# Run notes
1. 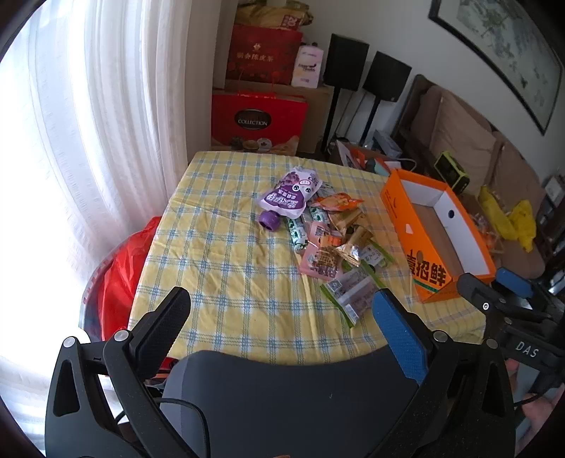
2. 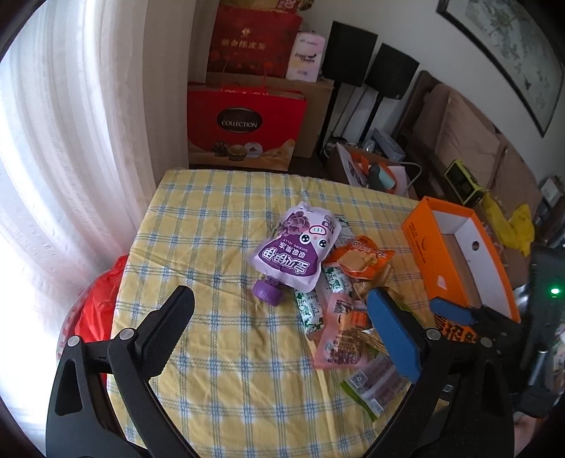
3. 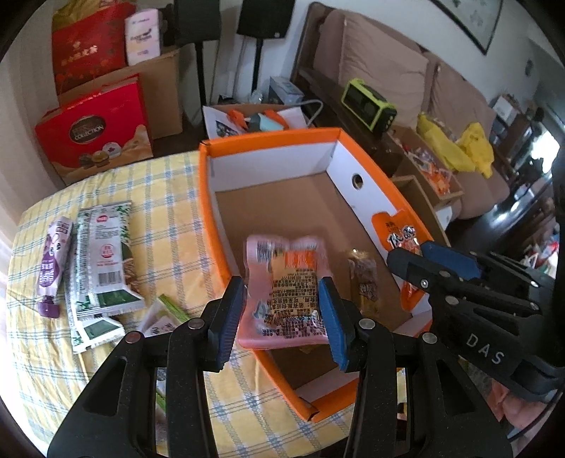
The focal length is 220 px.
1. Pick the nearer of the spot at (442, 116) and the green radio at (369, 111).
The green radio at (369, 111)
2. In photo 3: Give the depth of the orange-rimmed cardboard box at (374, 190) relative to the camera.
~23.2 cm
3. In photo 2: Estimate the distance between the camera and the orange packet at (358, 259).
~22.0 cm
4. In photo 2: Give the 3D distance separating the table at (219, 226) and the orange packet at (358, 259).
~17.0 cm
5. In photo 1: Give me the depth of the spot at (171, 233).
~28.9 cm
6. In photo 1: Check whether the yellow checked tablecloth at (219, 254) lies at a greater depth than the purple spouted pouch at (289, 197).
Nope
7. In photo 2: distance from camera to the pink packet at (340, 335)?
~18.8 cm
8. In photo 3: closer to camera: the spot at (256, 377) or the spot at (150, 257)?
The spot at (256, 377)
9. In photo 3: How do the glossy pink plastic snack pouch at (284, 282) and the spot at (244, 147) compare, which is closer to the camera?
The glossy pink plastic snack pouch at (284, 282)
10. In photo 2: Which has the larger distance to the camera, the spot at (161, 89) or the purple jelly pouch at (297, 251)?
The spot at (161, 89)
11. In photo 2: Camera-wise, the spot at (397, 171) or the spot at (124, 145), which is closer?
The spot at (124, 145)
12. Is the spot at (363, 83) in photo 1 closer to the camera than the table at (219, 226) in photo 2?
Nope
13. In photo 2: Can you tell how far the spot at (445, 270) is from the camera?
~22.0 cm
